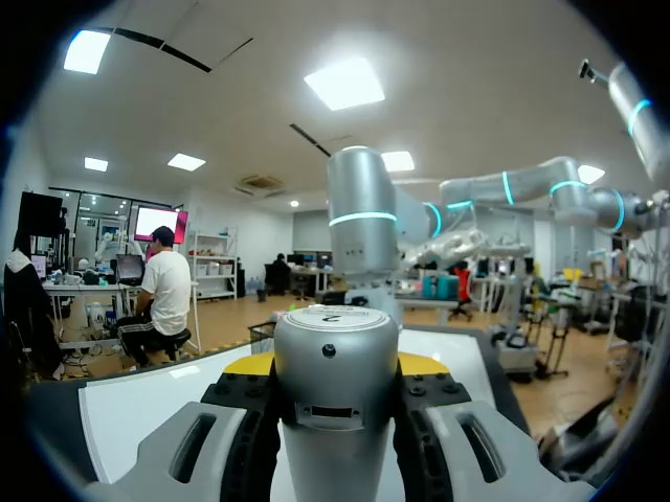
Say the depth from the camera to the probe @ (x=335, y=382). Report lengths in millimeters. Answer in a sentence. The probe @ (x=335, y=382) sits 69 mm from the camera.
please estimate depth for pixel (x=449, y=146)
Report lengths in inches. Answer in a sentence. From where the picture was taken, pixel (x=449, y=146) is about 100.3 in away.
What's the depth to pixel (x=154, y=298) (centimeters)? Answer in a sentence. From the viewpoint of this photo, pixel (x=154, y=298) is 112.9 cm away.
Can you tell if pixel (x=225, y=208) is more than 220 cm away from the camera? yes
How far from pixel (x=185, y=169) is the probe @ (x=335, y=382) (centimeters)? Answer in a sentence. The distance of the probe @ (x=335, y=382) from pixel (x=185, y=169) is about 454.4 cm.
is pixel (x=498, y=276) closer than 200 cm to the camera no
